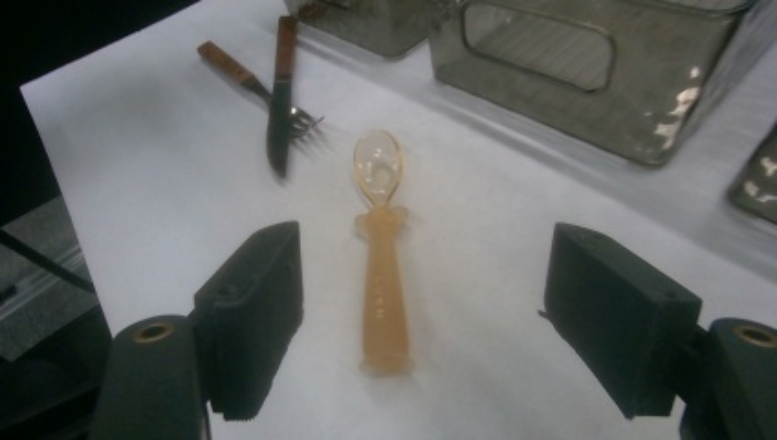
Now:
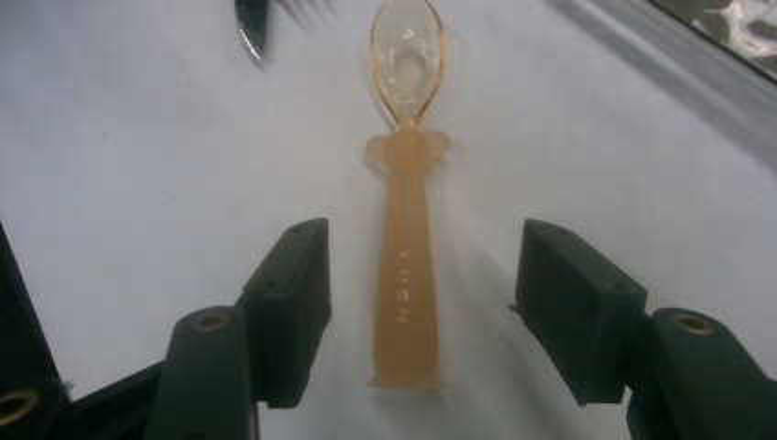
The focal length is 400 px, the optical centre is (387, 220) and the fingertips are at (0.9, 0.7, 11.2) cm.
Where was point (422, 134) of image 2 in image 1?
[390, 209]
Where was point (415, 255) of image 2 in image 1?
[387, 278]
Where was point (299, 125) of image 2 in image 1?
[308, 216]
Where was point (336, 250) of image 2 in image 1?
[335, 292]
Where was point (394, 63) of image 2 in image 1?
[371, 171]
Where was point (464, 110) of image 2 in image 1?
[419, 195]
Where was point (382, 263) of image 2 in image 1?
[366, 291]
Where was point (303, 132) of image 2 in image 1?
[311, 220]
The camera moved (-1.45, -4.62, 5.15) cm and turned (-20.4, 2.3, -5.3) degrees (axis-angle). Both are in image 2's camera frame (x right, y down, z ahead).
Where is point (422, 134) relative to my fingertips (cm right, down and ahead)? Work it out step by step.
In image 1: (390, 209)
Lens distortion: small
With the camera's turn undone = (390, 209) rotated by (20.4, -2.3, 5.3) degrees = (381, 58)
Shift in y = 58 - 134 = -76 px
Pixels from centre = 58 - 220 = -162 px
Depth = (focal length * move down - pixels from centre * move ahead) / shift = (400 * (-4.62) - (-162) * 5.15) / (-76) = (-1848 - (-834.3)) / (-76) = -1013.7 / (-76) = 13.3 cm
Right of the camera = (x - centre x) * depth / focal length = (422 - 387) * 13.3 / 400 = 1.2 cm
Down from the camera = (y - centre y) * depth / focal length = (134 - 220) * 13.3 / 400 = -2.9 cm
Offset = (right, down, depth) - fingertips = (1.2, -2.9, 13.3) - (0.9, 0.7, 11.2) = (0.3, -3.6, 2.1) cm
Is that point where the fingertips would close? no
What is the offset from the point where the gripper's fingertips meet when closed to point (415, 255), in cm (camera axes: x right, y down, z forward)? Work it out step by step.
In image 1: (387, 278)
Lens distortion: small
With the camera's turn undone = (387, 278) rotated by (20.4, -2.3, 5.3) degrees = (372, 133)
Shift in y = 133 - 255 = -122 px
Pixels from centre = 133 - 220 = -87 px
Depth = (focal length * move down - pixels from centre * move ahead) / shift = (400 * (-4.62) - (-87) * 5.15) / (-122) = (-1848 - (-448.05)) / (-122) = -1399.95 / (-122) = 11.5 cm
Right of the camera = (x - centre x) * depth / focal length = (415 - 387) * 11.5 / 400 = 0.8 cm
Down from the camera = (y - centre y) * depth / focal length = (255 - 220) * 11.5 / 400 = 1.0 cm
Offset = (right, down, depth) - fingertips = (0.8, 1.0, 11.5) - (0.9, 0.7, 11.2) = (-0.1, 0.3, 0.3) cm
Is that point where the fingertips would close? yes
